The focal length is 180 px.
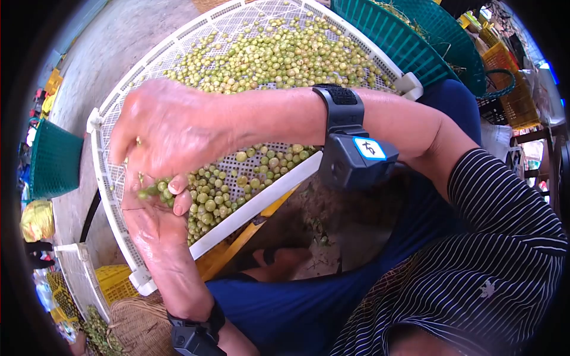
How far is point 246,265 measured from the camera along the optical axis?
0.61 metres

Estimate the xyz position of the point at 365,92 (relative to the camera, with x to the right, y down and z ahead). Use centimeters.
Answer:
(6.5, -8.9, 14.4)

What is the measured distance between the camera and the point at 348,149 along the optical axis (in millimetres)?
105

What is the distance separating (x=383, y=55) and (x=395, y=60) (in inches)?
1.43

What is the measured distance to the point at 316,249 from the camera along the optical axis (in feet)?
2.10

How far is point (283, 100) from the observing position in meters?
0.12

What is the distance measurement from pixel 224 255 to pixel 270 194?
0.552ft

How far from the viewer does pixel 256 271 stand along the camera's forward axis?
373mm

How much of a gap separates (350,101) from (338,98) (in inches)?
0.44

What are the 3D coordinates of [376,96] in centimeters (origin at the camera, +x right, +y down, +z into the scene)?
(7.4, -8.4, 14.1)

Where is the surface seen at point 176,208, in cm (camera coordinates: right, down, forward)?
(-13.3, 2.2, 17.1)

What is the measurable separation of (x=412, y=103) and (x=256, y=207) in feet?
0.85

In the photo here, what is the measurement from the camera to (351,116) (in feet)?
0.43

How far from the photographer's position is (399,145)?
6.19 inches

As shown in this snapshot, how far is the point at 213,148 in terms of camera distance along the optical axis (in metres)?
0.11

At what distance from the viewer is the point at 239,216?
0.942 feet
